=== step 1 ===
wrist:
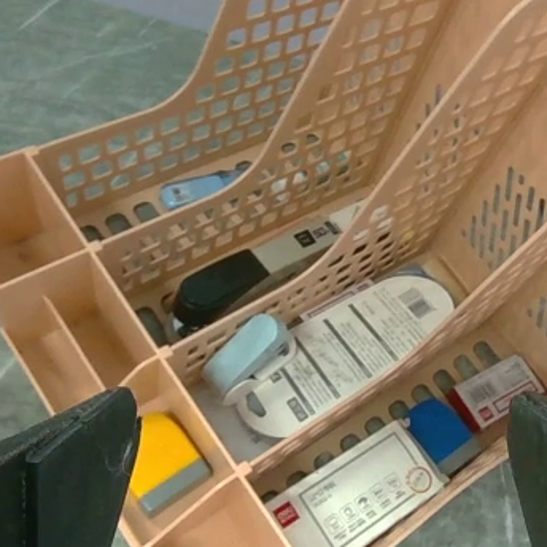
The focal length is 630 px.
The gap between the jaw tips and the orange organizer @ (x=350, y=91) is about 306 millimeters.
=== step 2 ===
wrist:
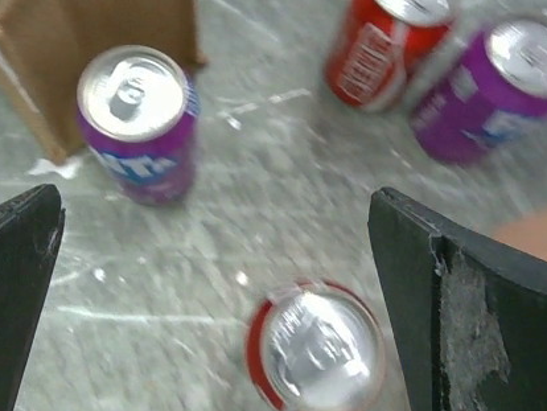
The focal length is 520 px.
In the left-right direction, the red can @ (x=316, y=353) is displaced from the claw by 39 millimeters right.
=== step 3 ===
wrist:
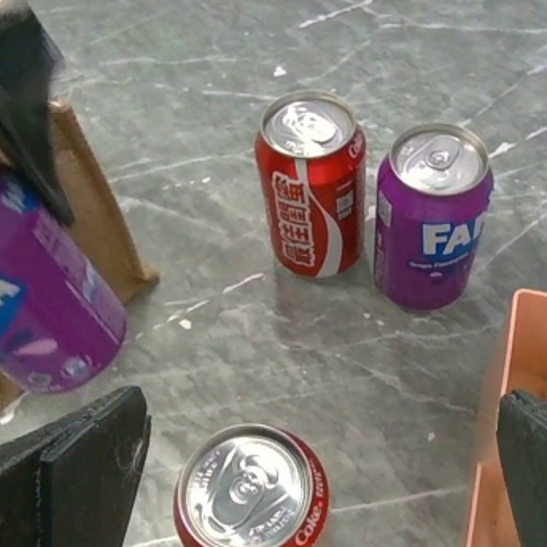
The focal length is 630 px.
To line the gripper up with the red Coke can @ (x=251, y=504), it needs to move 34 millimeters left.
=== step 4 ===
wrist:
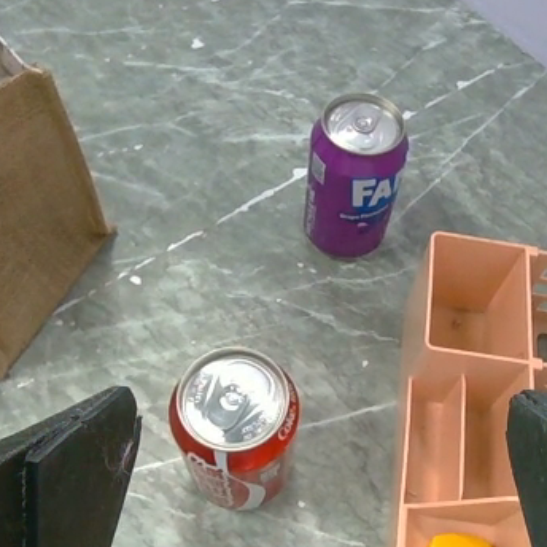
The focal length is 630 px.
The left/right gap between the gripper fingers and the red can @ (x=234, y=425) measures 50 millimeters left.
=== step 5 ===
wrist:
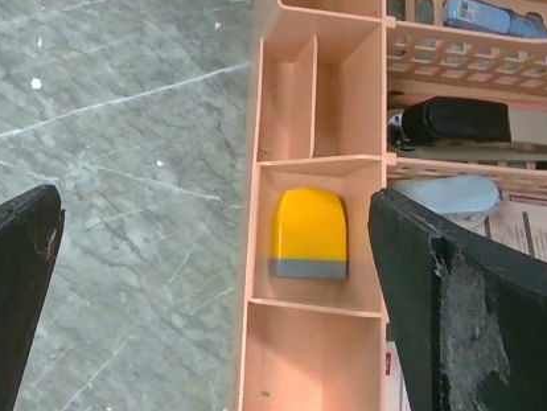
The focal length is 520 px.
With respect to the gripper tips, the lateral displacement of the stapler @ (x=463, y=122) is 143 millimeters right.
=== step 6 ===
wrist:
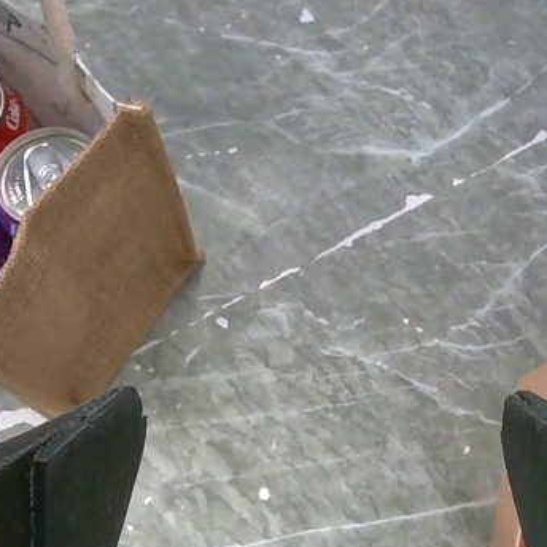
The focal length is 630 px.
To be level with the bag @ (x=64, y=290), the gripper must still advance 124 millimeters.
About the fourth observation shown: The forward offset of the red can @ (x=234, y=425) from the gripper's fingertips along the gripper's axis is 70 millimeters.
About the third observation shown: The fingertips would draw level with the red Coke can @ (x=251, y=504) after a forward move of 19 millimeters.
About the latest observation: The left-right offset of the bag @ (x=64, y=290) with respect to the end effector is 135 millimeters left.
